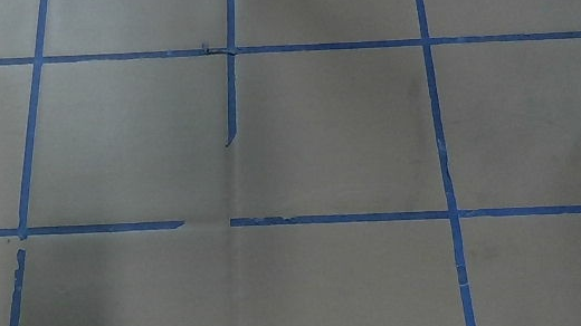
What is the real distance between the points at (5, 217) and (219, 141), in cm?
26.6
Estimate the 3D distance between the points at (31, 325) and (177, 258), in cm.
17.3
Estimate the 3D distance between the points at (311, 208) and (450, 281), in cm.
17.2
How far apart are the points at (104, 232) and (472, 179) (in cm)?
42.4
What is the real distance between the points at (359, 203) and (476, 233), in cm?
13.2
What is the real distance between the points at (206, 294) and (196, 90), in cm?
26.4
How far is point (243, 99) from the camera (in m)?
0.95
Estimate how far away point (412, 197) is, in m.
0.88
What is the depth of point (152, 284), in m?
0.86
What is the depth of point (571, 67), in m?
0.94
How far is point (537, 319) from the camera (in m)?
0.82
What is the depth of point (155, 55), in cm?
98.7
